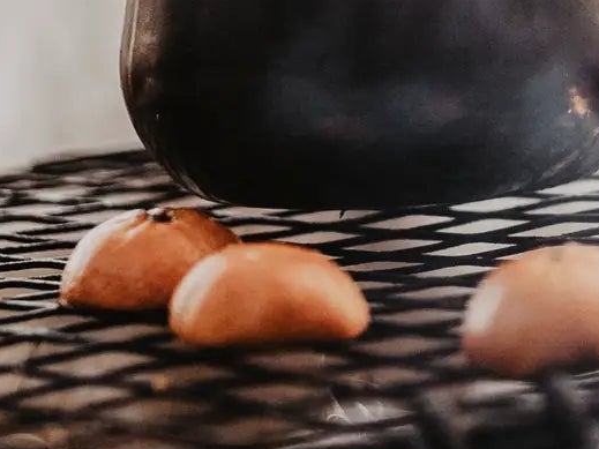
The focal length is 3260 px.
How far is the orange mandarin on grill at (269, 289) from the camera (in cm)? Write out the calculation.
Edge pixels: (168, 307), (366, 300)
Actual size ≈ 4.9 cm
Size in pixels = √((366 - 168)² + (307 - 300)²) = 198 px
Distance from the camera = focal length · actual size / size in pixels = 3260 · 4.9 / 198 = 80.7 cm
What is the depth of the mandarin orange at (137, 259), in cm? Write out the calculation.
Edge pixels: (78, 242), (238, 241)
Actual size ≈ 4.1 cm
Size in pixels = √((238 - 78)² + (242 - 241)²) = 160 px
Distance from the camera = focal length · actual size / size in pixels = 3260 · 4.1 / 160 = 83.5 cm
